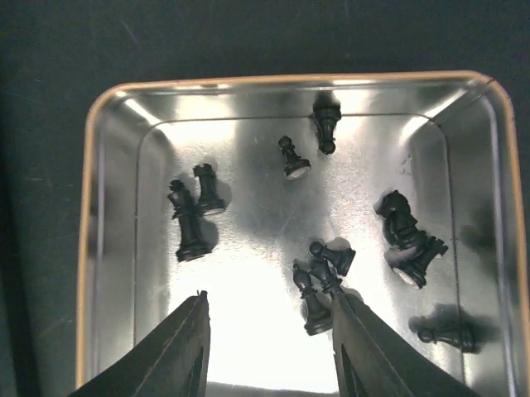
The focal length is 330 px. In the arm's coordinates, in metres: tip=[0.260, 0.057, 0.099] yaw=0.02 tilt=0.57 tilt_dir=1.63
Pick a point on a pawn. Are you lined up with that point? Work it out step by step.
Pawn: pixel (299, 165)
Where the gripper would land: (274, 275)
Offset right in the picture ≈ 0.014 m
Offset up in the picture ≈ 0.060 m
Picture right, in the arm's axes = (cos(yaw), sin(yaw)) = (cos(0.02), sin(0.02)) = (1.000, 0.020)
Picture up, in the arm's axes = (-sin(yaw), cos(yaw)) = (-0.020, 1.000)
Move = offset right * picture right + offset up * picture up = 0.014 * (1.000, 0.020) + 0.060 * (-0.020, 1.000) = (0.013, 0.060) m
Target = tip + move = (0.260, 0.057) + (0.013, 0.060) = (0.273, 0.117) m
Length of the move = sqrt(0.013^2 + 0.060^2) = 0.061 m
Lined up (within 0.02 m)? 0.061 >= 0.02, so no
